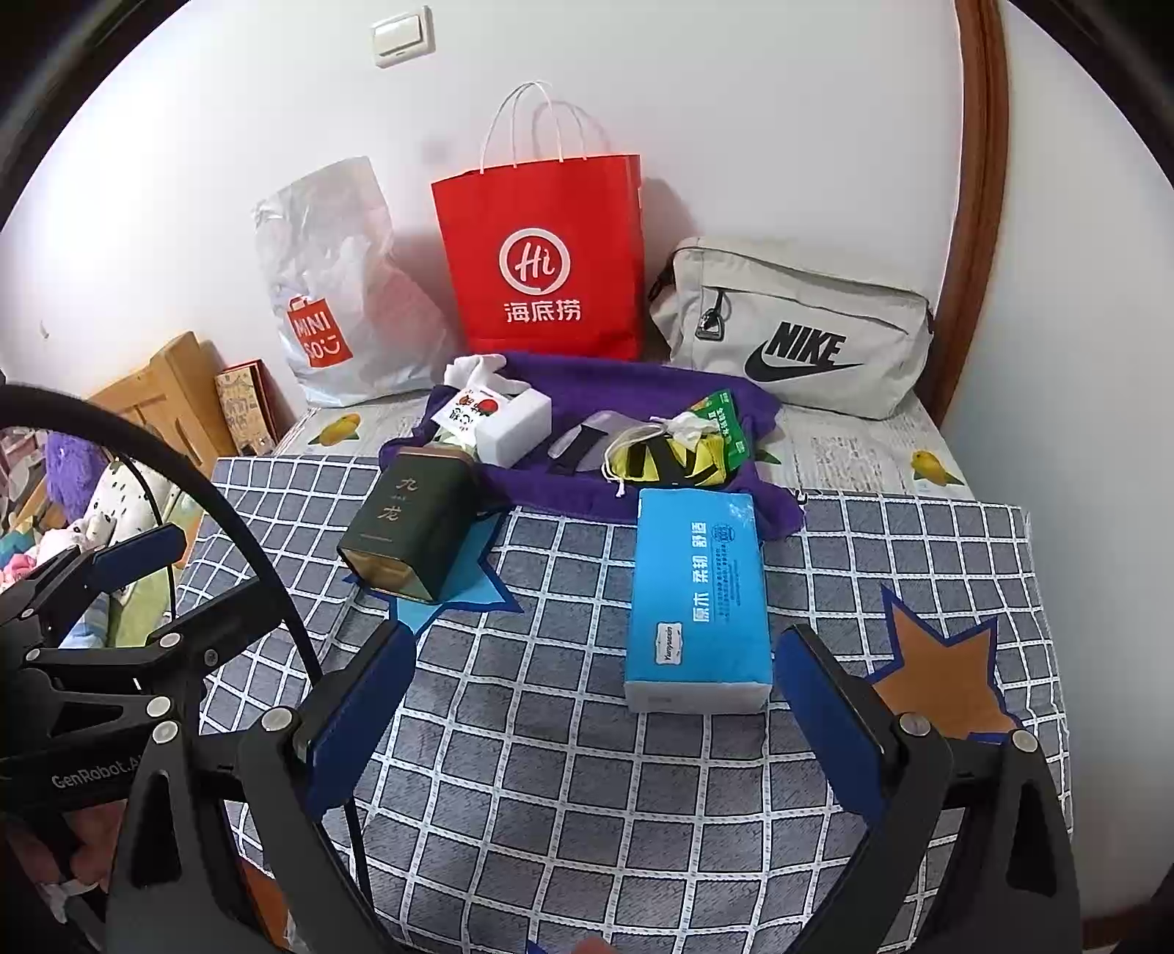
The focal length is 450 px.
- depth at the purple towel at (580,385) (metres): 0.534
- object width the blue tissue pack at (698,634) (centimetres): 8.5
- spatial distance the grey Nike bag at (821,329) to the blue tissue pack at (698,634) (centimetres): 38.4
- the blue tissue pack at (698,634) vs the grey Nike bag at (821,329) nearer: blue tissue pack
